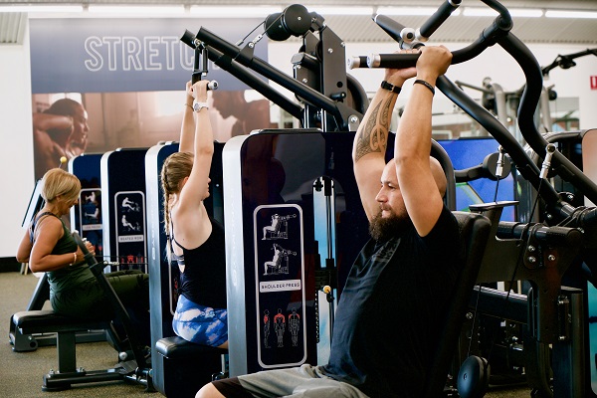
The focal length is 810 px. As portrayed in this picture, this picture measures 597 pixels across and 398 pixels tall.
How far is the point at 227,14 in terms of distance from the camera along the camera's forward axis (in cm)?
1127

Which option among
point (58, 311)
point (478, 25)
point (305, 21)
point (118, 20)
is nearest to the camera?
point (305, 21)

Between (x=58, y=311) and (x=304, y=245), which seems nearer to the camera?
(x=304, y=245)

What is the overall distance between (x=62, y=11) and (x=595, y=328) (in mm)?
8353

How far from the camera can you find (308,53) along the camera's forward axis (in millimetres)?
3873

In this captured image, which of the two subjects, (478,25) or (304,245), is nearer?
(304,245)

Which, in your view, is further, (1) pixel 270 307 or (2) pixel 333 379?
(1) pixel 270 307

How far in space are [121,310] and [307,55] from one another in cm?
179

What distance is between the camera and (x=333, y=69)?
12.4ft

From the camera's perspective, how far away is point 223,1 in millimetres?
11227

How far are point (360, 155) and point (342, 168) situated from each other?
453 millimetres

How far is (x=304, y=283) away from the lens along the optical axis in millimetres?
3102

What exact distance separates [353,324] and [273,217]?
0.92 meters

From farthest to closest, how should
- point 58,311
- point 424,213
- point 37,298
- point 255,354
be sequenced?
point 37,298 → point 58,311 → point 255,354 → point 424,213

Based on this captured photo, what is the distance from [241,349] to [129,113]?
688 centimetres

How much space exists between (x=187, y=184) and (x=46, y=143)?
6522 millimetres

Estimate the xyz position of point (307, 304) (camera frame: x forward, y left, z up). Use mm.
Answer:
(3105, -36, -407)

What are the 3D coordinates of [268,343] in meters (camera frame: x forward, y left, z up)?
(3.04, 0.11, -0.54)

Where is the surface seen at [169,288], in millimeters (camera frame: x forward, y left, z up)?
(3961, 631, -436)

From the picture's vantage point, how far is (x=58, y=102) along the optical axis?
925cm

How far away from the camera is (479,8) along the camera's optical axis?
1134 cm

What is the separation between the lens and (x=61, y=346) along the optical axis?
15.5 feet

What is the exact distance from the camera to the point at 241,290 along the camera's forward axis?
9.94ft
